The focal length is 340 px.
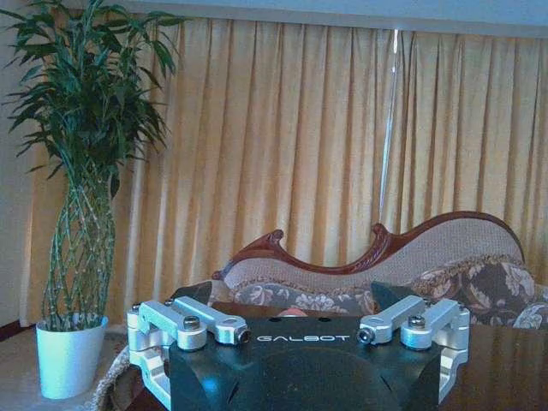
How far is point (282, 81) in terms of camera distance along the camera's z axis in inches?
94.50

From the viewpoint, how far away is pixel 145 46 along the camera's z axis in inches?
93.56

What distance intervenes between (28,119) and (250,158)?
1.531 m

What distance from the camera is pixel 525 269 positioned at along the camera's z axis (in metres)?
1.597

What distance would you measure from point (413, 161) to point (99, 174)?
2.013 m

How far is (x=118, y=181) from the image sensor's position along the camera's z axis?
1949 millimetres

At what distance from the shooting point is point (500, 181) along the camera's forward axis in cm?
236.5

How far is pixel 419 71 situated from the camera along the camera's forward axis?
2400 millimetres

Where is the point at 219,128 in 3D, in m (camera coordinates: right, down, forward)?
(-0.401, -0.582, 2.406)

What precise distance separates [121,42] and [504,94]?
8.639 feet

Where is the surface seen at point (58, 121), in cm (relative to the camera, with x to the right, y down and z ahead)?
(-104.6, -42.6, 160.9)

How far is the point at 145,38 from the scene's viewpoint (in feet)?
6.283

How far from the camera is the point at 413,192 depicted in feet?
7.861

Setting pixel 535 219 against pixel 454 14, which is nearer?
pixel 454 14

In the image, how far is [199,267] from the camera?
95.37 inches

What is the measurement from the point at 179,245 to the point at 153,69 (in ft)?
4.151

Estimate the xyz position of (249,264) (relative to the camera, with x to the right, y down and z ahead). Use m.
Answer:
(-0.141, 0.294, 1.819)

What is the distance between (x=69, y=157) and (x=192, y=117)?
923 mm

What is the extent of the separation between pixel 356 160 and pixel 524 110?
125.7 centimetres
